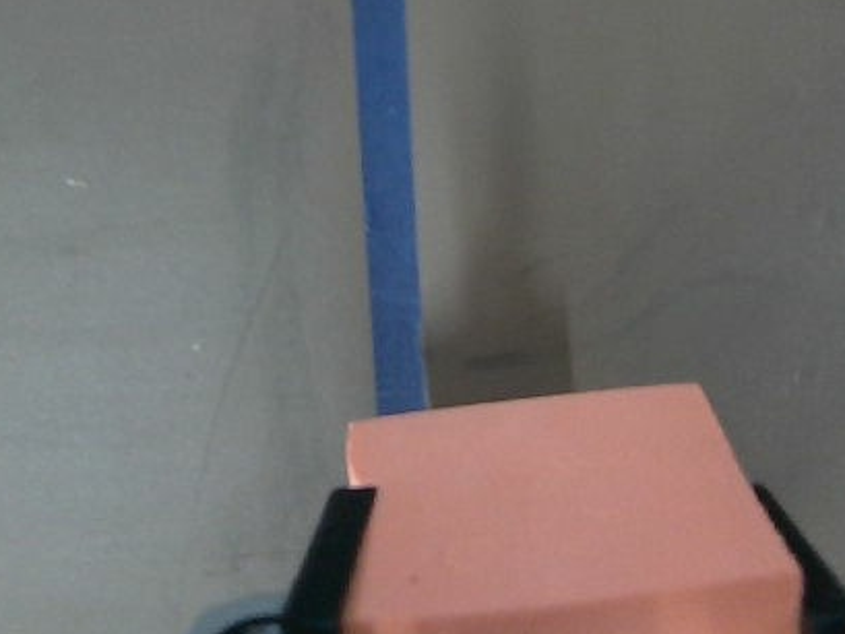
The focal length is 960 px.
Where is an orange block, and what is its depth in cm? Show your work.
Position in the image: (569, 537)
Endpoints: (366, 533), (775, 533)
Span in pixels = 775 − 366 = 409 px
True span ≈ 5.7 cm
Distance from the camera = focal length × true span / span in pixels = 960 × 5.7 / 409 = 13.4 cm
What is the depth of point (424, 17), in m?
0.181
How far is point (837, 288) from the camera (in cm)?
19.3
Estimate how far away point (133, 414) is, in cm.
19.5
